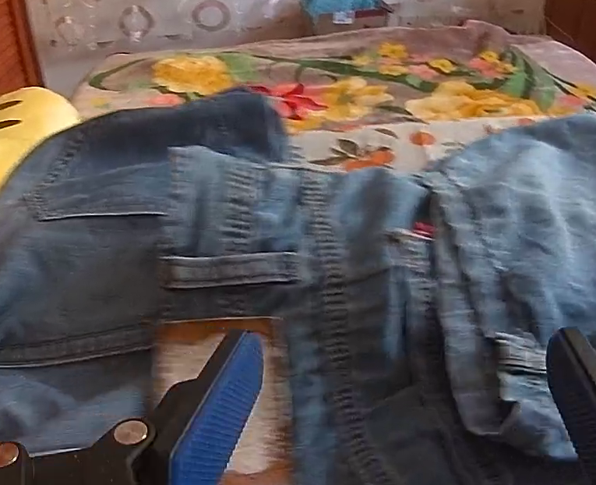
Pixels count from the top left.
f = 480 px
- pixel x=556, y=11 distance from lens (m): 1.793
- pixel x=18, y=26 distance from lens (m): 0.880
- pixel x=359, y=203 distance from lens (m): 0.218
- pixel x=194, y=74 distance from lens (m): 1.107
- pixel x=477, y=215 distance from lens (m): 0.223
